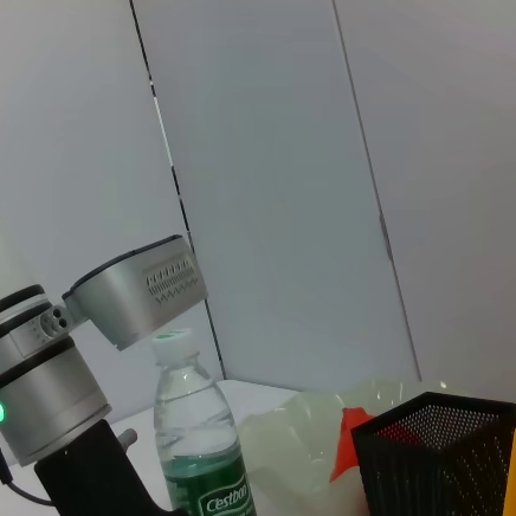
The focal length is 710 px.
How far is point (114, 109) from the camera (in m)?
1.020
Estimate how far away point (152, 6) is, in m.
1.002
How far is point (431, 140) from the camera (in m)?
0.653
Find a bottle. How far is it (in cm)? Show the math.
Position in the image: (194, 423)
Edge pixels: (156, 439), (233, 421)
Size in the image = √((233 - 156)² + (439 - 421)²) = 79 px
Actual size ≈ 5.7 cm
Distance = focal length · actual size / size in the image = 710 · 5.7 / 79 = 51.2 cm
